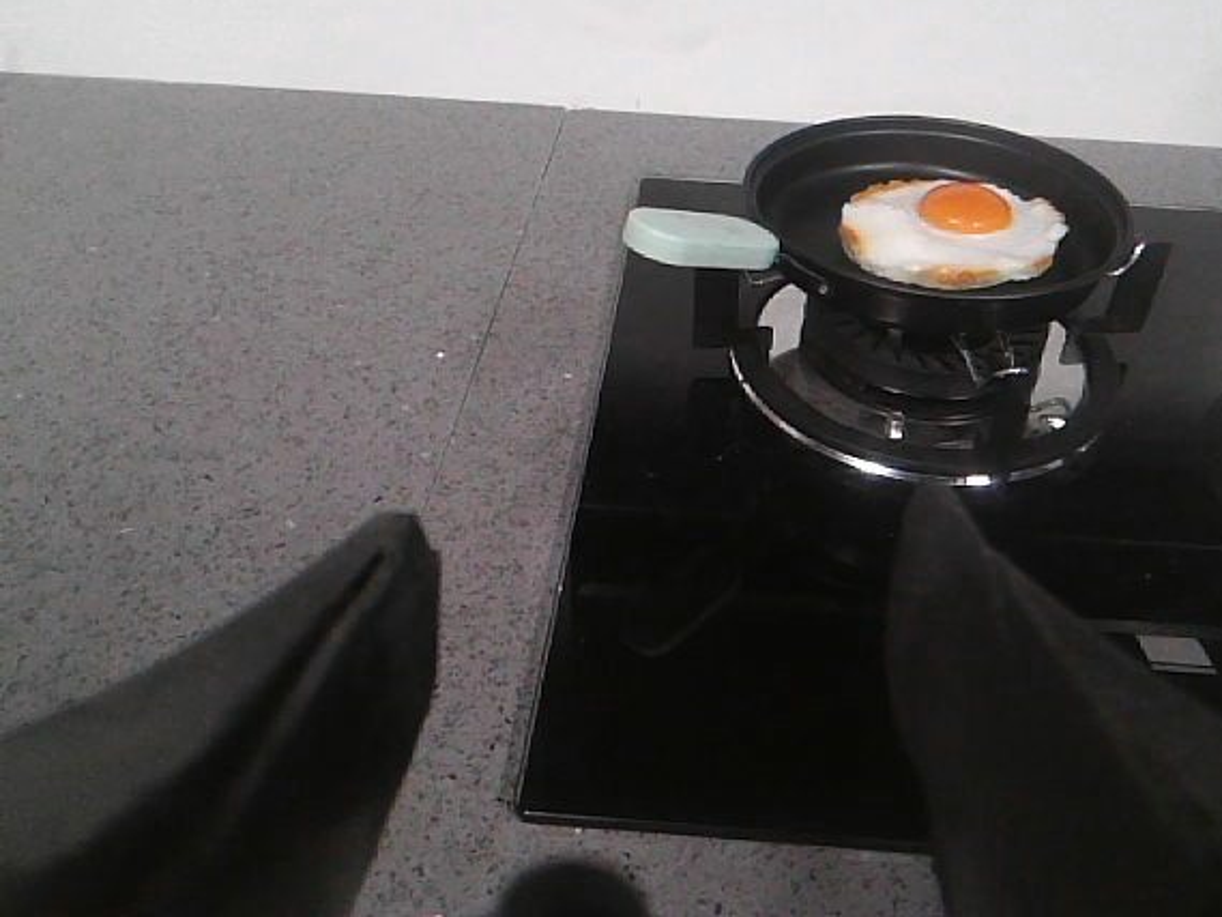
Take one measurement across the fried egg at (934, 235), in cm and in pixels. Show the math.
Real size: about 9.8 cm
Edge pixels: (840, 235), (1064, 235)
Apparent size = 1064 - 840 = 224 px
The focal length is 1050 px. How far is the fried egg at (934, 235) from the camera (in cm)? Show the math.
Depth = focal length * real size / apparent size = 1050 * 9.8 / 224 = 45.9 cm
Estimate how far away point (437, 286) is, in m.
0.549
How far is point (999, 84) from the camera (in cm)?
70.1
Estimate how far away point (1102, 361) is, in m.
0.491
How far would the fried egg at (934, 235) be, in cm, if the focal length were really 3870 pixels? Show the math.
Depth = focal length * real size / apparent size = 3870 * 9.8 / 224 = 169.3 cm
